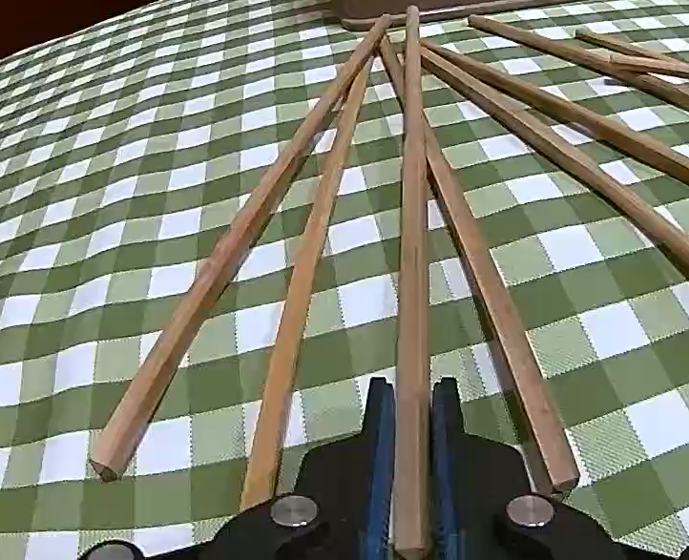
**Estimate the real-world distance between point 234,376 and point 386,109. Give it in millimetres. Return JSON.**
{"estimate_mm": 130}

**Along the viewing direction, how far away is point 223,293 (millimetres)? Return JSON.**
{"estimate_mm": 169}

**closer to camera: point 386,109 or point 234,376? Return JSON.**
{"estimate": "point 234,376"}

